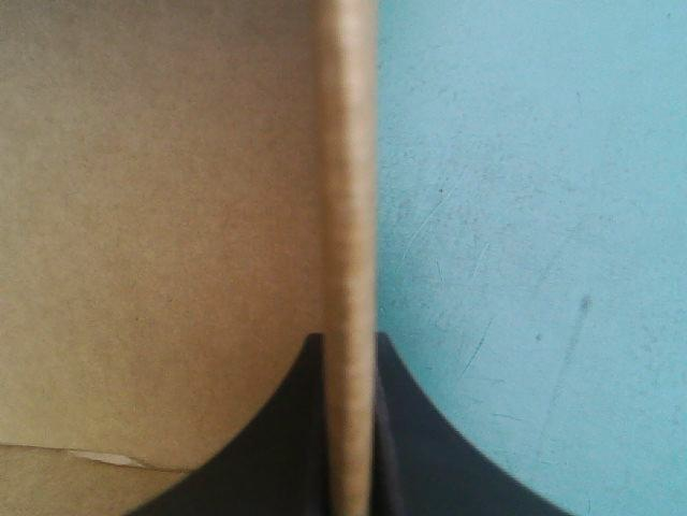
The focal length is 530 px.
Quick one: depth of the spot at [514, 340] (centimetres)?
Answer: 34.8 cm
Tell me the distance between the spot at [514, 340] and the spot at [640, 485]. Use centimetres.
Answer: 11.1 cm
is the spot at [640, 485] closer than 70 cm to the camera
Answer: yes
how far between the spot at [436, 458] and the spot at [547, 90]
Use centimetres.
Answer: 35.5 cm
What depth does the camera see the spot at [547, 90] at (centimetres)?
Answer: 37.6 cm
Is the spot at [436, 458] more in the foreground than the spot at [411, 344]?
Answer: yes
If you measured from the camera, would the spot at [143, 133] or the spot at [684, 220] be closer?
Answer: the spot at [143, 133]
